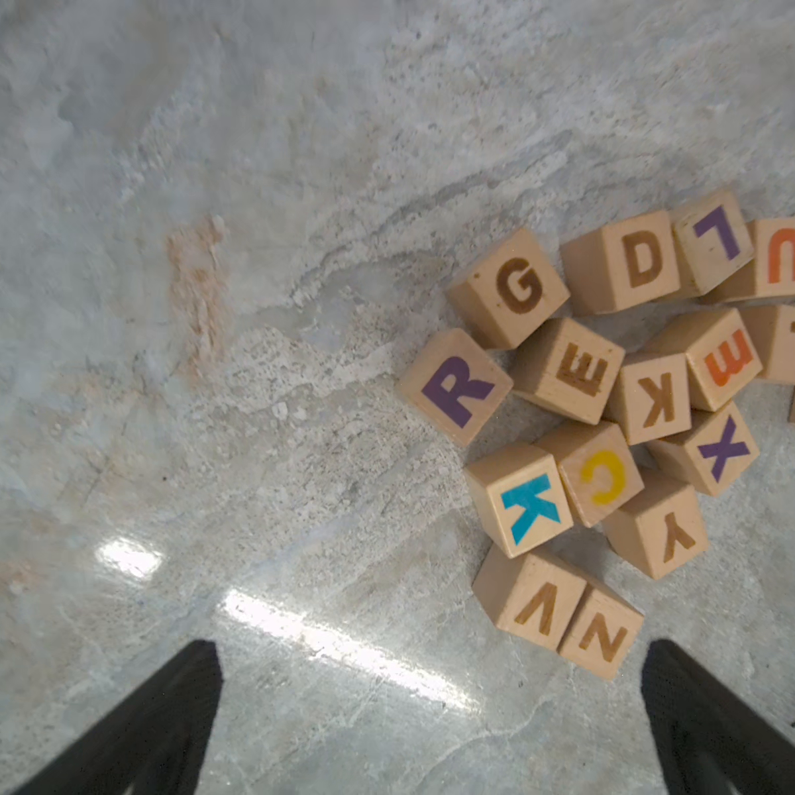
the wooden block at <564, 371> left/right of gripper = Right.
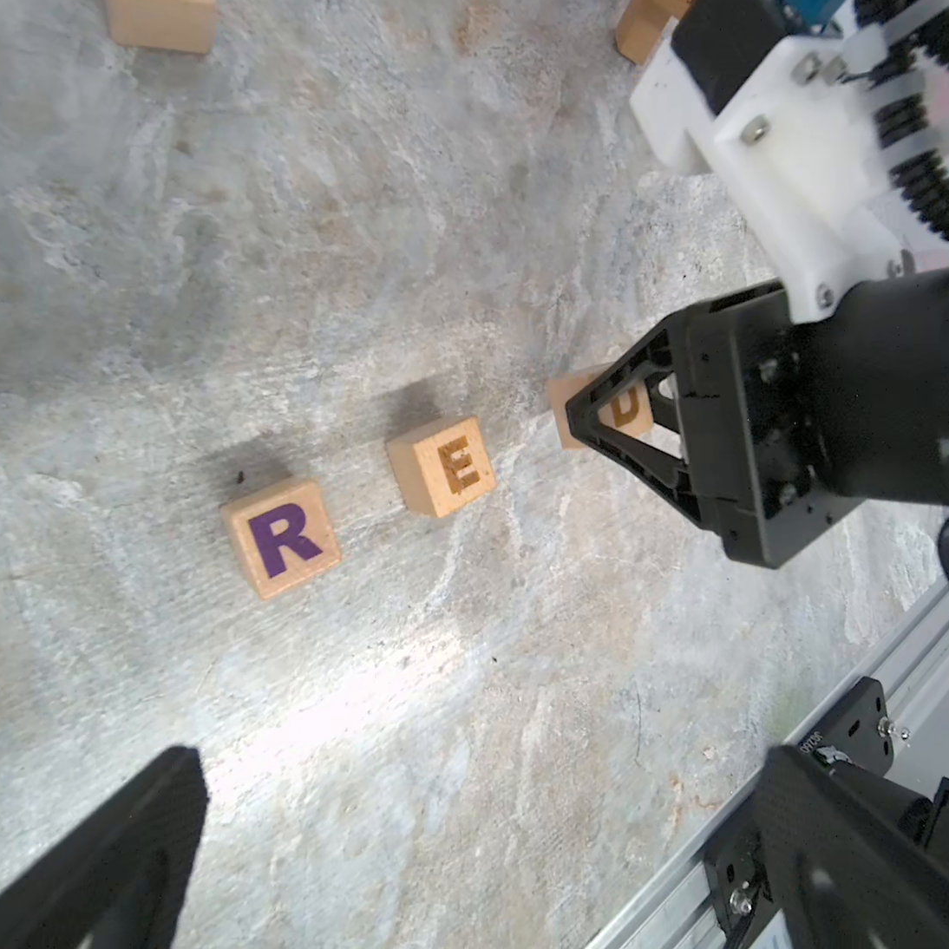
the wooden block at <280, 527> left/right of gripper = Left.
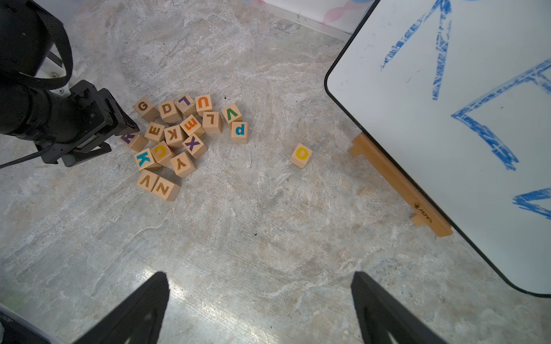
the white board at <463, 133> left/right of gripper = Right.
